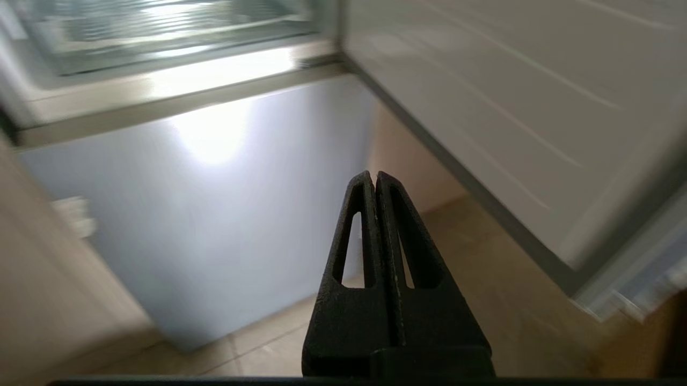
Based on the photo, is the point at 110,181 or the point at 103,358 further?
the point at 103,358

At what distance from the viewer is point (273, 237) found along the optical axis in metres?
0.884

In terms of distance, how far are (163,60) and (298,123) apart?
0.256 metres

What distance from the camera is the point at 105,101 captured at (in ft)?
1.886

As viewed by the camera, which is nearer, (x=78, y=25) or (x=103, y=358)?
(x=78, y=25)

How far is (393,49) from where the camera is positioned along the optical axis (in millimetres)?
538

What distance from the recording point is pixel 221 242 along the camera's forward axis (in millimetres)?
805

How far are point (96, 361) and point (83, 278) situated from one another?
1.221 feet

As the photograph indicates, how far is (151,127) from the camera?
0.566m

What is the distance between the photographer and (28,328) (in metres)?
0.816

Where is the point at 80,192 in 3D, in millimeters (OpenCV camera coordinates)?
(-443, -3, 581)

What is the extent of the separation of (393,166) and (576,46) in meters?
0.732

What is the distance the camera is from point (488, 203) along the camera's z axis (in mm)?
467

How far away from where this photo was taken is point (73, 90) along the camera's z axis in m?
0.548

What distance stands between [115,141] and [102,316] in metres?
0.598

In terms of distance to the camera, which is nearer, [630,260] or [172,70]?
[630,260]

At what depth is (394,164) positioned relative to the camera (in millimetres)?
1030

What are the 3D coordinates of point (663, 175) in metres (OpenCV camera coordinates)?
(0.270, -0.016, 0.284)

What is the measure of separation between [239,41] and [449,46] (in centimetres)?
41.2

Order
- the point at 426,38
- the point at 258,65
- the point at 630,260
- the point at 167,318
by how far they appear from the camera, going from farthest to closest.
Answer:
the point at 167,318
the point at 258,65
the point at 426,38
the point at 630,260

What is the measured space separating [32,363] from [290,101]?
97.0cm

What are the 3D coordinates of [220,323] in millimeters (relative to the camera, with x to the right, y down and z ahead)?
(-365, 389, 1036)

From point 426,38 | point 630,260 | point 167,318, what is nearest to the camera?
point 630,260
